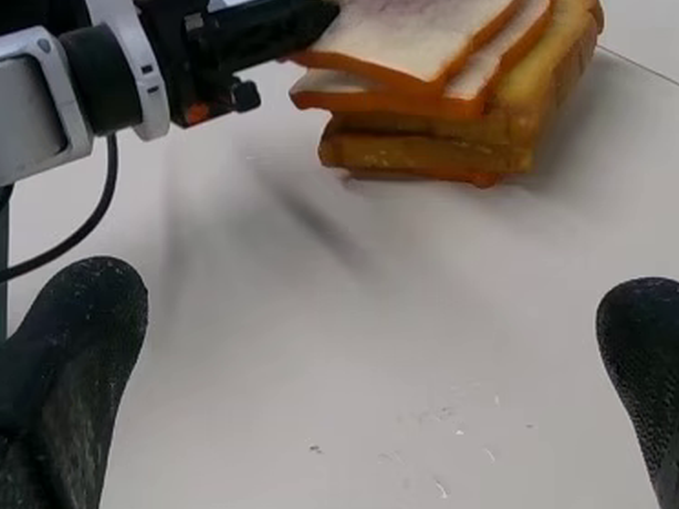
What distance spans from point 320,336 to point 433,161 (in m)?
0.11

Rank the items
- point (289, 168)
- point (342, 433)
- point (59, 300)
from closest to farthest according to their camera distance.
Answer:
point (59, 300) → point (342, 433) → point (289, 168)

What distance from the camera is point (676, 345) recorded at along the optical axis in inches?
3.40

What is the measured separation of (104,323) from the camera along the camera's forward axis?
86 mm

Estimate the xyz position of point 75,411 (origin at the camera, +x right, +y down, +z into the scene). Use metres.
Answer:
(-0.028, 0.017, 0.075)

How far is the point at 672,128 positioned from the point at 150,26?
0.853 feet

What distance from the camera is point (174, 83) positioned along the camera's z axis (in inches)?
13.21

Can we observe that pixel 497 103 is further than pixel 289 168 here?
No

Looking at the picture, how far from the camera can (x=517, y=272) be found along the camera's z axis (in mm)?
322

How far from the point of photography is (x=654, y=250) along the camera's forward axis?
311 millimetres

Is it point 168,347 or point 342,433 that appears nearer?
point 342,433

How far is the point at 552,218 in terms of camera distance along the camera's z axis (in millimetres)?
343

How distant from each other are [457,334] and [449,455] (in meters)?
0.06

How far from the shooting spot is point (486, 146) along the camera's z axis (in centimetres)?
35.2

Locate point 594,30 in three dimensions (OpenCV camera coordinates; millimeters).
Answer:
(135, -119, 391)

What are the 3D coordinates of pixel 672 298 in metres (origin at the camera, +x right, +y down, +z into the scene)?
(0.043, 0.006, 0.095)

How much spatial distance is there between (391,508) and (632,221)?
0.560 feet

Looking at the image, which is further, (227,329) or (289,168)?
(289,168)

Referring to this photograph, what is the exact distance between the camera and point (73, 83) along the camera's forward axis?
30.9cm

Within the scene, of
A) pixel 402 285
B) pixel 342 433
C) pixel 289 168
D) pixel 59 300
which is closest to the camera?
pixel 59 300

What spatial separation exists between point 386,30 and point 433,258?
12.2 centimetres

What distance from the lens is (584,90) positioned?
41.4 centimetres

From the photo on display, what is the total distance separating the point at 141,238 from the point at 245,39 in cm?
14.0
